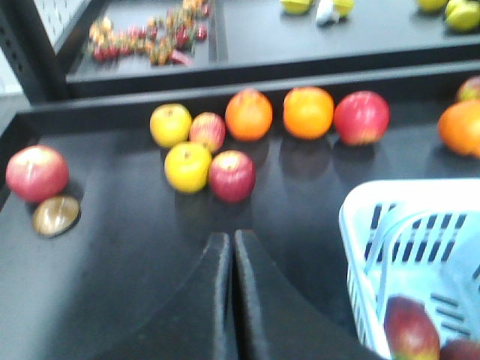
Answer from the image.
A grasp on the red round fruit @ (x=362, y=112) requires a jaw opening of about 3.7 inches.
